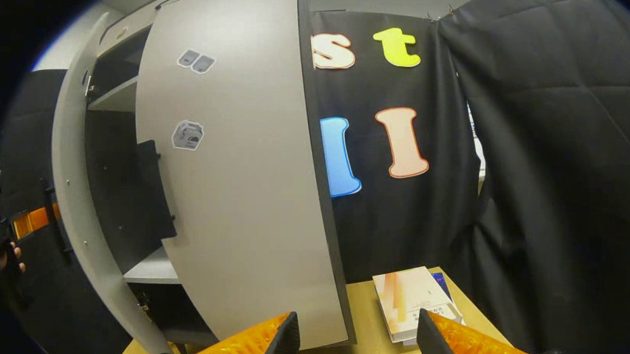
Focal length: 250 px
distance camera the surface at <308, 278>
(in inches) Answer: 14.6 in.
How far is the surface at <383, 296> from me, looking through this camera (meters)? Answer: 0.561 m.
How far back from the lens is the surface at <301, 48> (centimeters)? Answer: 31.2 cm.
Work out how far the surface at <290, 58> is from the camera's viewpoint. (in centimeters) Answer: 31.6 cm.
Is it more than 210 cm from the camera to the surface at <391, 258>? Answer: No.
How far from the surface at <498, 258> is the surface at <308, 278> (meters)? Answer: 0.789 m.
